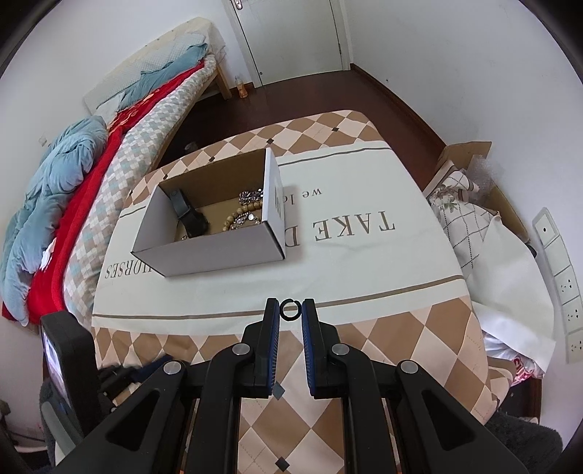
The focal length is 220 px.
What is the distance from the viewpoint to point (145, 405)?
1.73 inches

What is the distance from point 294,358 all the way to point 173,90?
53.92 inches

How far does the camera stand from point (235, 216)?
0.979 ft

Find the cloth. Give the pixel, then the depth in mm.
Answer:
[364,255], 235 mm

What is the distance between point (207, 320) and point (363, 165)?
0.970 feet

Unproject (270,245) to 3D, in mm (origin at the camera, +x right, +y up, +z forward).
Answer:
(-19, 2, 227)

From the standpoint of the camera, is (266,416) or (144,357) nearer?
(266,416)

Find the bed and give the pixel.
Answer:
(73, 204)

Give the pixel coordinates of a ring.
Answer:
(290, 310)

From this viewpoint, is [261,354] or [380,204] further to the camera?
[380,204]

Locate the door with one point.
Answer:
(291, 37)

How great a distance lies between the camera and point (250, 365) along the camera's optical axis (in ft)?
0.24

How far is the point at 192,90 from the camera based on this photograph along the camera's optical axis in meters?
0.94

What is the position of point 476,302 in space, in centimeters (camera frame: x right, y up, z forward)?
(45.7, -13.4, 39.6)

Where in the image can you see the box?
[215, 233]

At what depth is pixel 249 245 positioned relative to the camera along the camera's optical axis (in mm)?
224

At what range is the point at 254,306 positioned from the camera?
235mm

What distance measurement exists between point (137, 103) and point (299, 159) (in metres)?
1.74

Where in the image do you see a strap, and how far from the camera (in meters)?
(187, 215), 0.274 meters

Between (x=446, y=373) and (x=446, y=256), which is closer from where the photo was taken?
(x=446, y=373)

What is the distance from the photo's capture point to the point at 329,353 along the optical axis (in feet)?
0.25

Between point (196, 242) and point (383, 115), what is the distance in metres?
1.37

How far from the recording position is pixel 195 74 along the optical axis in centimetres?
101.6
